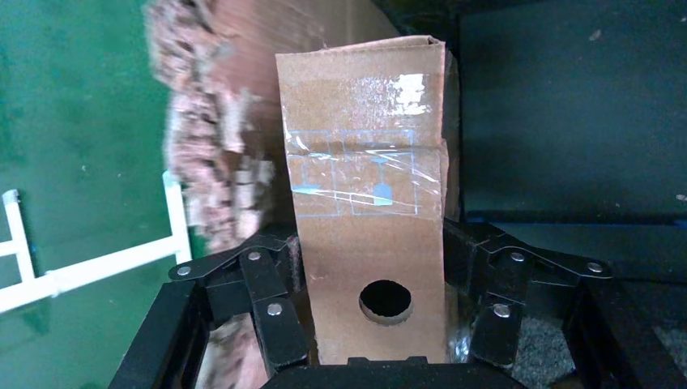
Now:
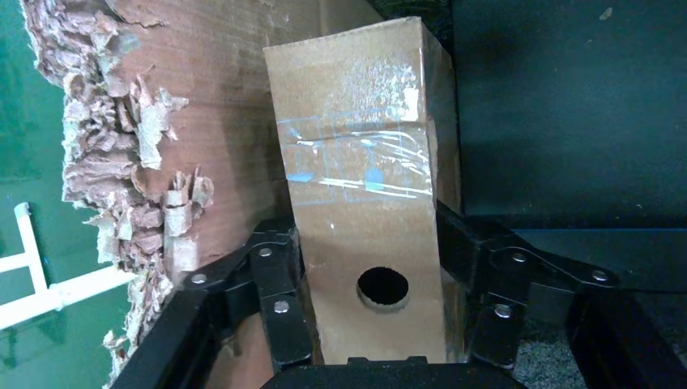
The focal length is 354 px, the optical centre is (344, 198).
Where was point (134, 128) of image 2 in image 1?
[218, 119]
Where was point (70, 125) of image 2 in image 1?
[176, 114]
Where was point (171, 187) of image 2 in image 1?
[239, 168]
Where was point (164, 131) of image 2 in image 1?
[242, 122]
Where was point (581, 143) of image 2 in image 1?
[570, 147]
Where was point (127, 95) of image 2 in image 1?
[217, 92]
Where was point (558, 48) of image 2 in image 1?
[553, 62]
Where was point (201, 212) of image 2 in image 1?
[264, 190]
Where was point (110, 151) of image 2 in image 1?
[199, 136]
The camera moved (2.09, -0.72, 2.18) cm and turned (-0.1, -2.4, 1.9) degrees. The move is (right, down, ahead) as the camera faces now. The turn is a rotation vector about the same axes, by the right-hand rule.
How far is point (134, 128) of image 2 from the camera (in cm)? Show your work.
Same point in image 1: (218, 119)
Lens distortion: small
With the camera's turn undone = (218, 119) rotated by (0.1, 2.4, -1.9) degrees = (232, 123)
Disparity in x = 232 - 134 = 98 px
Pixels from centre = 232 - 344 = -112 px
Depth = (focal length * move right - pixels from centre * move ahead) / disparity = (354 * 2.09 - (-112) * 2.18) / 98 = (739.86 - (-244.16)) / 98 = 984.02 / 98 = 10.0 cm
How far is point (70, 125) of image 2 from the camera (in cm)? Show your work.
Same point in image 1: (176, 114)
Lens distortion: small
With the camera's turn undone = (176, 114) rotated by (0.1, 2.4, -1.9) degrees = (191, 120)
Disparity in x = 191 - 70 = 121 px
Pixels from centre = 191 - 344 = -153 px
Depth = (focal length * move right - pixels from centre * move ahead) / disparity = (354 * 2.09 - (-153) * 2.18) / 121 = (739.86 - (-333.54)) / 121 = 1073.4 / 121 = 8.9 cm
